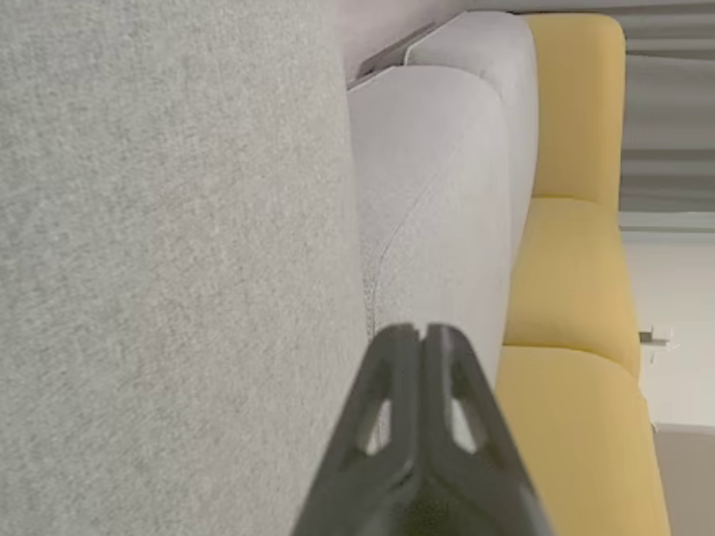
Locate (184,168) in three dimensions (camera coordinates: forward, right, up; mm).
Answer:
(234, -50, 29)

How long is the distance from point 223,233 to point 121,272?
2.38 inches

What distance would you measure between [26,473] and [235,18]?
164mm

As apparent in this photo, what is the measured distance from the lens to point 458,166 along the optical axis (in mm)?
1034

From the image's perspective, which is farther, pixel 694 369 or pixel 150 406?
pixel 694 369

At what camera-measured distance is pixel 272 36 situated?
30.5 cm

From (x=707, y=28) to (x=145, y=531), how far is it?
12.309 ft

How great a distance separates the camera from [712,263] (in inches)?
119.92

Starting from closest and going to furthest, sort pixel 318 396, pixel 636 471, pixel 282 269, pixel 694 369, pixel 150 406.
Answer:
pixel 150 406 < pixel 282 269 < pixel 318 396 < pixel 636 471 < pixel 694 369

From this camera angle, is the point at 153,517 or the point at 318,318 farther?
the point at 318,318

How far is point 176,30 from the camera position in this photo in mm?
230

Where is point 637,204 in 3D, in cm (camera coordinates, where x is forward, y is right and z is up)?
(375.0, 135.0, 30.7)

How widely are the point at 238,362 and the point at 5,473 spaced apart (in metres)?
0.108

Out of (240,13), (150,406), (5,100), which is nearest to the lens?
(5,100)

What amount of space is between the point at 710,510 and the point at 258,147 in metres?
1.716

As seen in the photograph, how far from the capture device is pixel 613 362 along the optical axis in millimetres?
1759

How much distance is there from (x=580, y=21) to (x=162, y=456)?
2.852m

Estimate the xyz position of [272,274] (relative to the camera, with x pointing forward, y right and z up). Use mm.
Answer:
(300, -31, -2)

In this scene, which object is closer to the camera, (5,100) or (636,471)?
(5,100)

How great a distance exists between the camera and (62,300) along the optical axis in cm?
18.1

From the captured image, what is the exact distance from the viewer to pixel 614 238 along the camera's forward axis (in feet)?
8.136

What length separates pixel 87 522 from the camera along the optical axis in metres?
0.190

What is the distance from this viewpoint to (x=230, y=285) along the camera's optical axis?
26.2 cm
